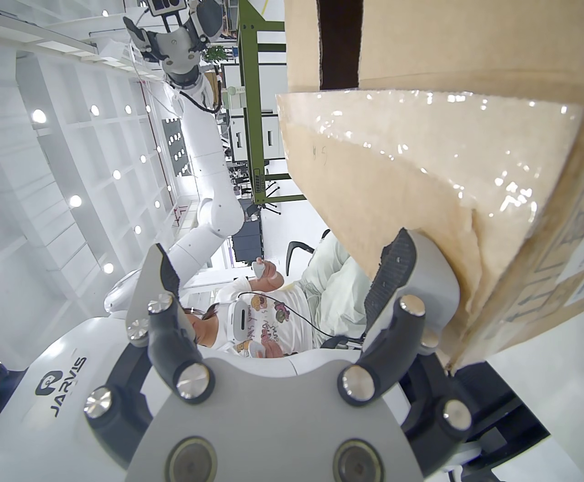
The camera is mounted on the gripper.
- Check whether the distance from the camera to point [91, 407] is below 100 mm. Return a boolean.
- True
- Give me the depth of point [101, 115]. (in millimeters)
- 4600 mm, roughly.
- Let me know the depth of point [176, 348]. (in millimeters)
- Close to 64 mm.
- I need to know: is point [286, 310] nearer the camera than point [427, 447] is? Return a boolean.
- False
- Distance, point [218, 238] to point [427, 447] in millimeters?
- 542 mm or so.
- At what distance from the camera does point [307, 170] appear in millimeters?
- Around 244 mm.
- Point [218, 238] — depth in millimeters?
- That's 553 mm.
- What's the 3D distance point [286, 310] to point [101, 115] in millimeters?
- Best guess: 6182 mm.
